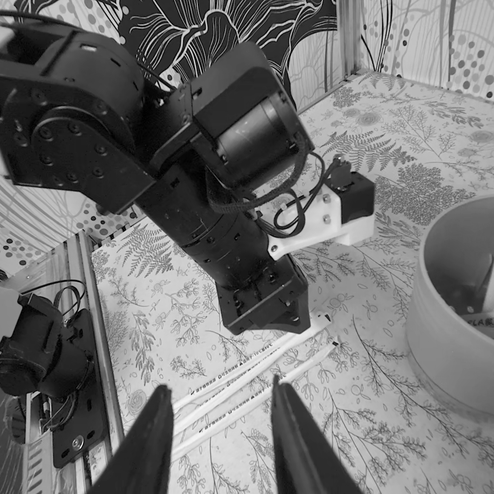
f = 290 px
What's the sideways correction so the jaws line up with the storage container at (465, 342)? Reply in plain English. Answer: Around 145 millimetres right.
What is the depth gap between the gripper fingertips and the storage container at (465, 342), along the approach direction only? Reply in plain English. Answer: Approximately 69 millimetres.
